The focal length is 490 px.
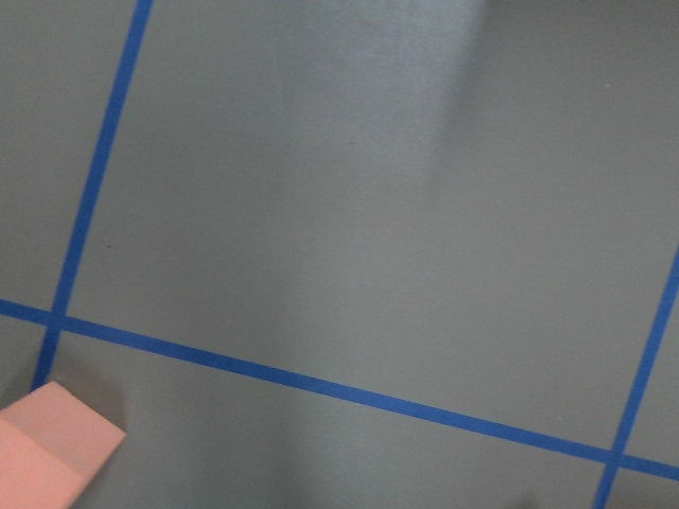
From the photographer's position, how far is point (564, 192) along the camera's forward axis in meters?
0.335

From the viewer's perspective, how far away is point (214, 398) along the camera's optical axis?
0.335 m

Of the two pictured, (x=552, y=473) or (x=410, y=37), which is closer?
(x=410, y=37)

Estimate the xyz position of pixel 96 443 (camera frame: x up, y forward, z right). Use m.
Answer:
(-0.119, 0.303, -0.151)

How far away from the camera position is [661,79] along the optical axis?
33.2 centimetres

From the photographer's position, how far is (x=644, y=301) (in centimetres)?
34.3

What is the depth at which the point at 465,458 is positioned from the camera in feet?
1.134

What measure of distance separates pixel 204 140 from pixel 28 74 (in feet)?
0.393

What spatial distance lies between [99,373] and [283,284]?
13.8cm

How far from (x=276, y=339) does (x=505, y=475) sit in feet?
0.622

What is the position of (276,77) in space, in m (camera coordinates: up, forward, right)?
(0.115, 0.322, -0.042)

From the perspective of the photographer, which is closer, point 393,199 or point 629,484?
point 393,199

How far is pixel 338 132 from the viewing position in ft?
1.069

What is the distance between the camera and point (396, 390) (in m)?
0.340

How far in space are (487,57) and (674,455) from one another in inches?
12.33

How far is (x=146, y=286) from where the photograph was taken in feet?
1.075

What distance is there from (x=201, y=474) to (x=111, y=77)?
27.3 centimetres

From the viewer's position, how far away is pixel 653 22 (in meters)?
0.329

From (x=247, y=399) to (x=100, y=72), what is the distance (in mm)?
237

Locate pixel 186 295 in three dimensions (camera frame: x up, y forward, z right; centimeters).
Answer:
(-2.9, 32.9, -10.3)

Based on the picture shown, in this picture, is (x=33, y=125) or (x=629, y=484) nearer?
(x=33, y=125)
